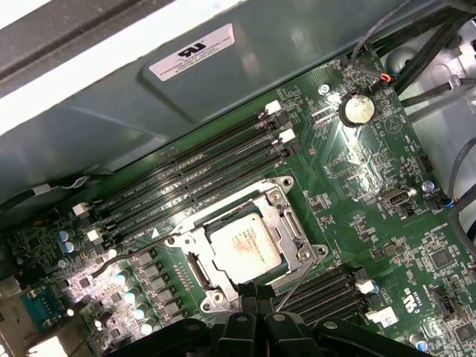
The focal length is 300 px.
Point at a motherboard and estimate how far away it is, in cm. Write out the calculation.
Pixel: (311, 184)
Edge pixels: (58, 204), (447, 205)
Size in pixels = √((447 - 58)² + (205 - 204)²) = 389 px
True size ≈ 27.3 cm
Depth = focal length · true size / size in pixels = 300 · 27.3 / 389 = 21.1 cm
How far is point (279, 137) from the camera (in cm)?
20.3
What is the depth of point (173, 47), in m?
0.09
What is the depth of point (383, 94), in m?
0.20
